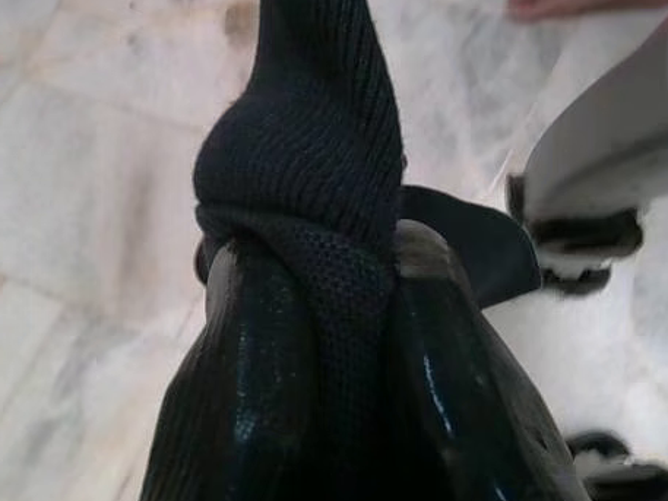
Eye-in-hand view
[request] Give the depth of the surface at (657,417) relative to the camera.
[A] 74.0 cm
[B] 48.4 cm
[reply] [A] 74.0 cm
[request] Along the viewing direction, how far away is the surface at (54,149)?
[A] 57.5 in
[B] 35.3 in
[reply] [B] 35.3 in
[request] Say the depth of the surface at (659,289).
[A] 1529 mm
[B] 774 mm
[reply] [B] 774 mm
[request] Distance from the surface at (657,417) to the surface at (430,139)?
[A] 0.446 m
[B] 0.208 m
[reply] [A] 0.446 m
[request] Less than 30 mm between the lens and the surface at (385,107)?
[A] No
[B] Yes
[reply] [A] No
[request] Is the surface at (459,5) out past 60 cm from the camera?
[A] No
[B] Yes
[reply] [B] Yes
